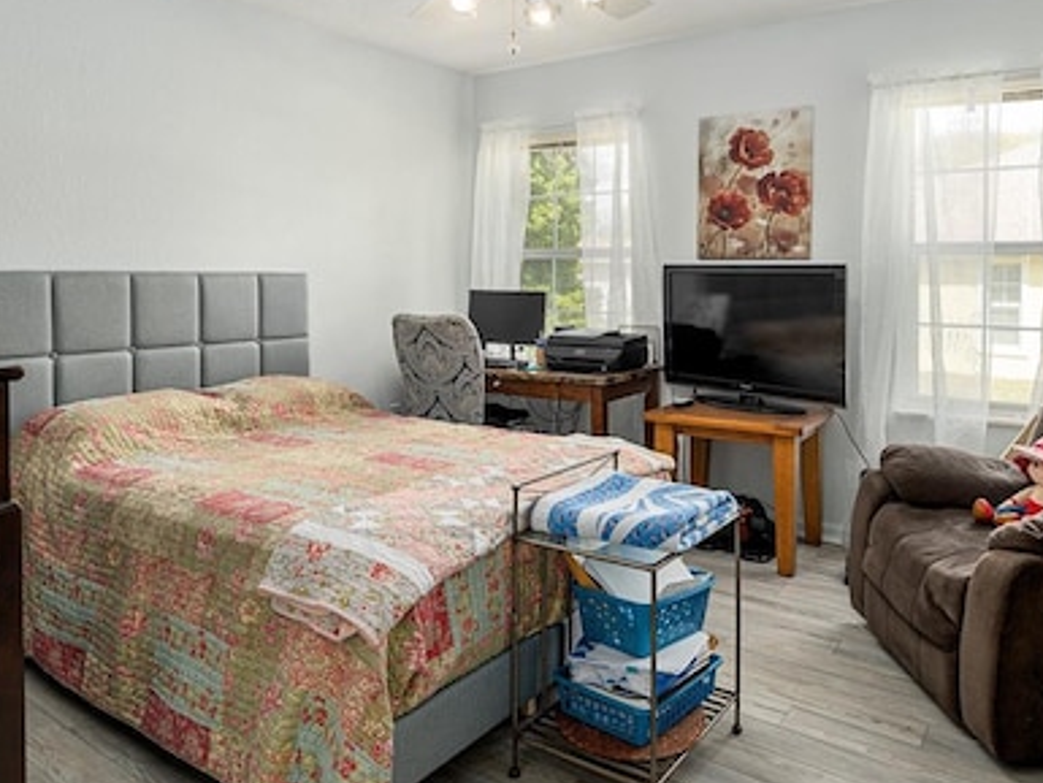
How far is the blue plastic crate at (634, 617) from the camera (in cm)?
212.5
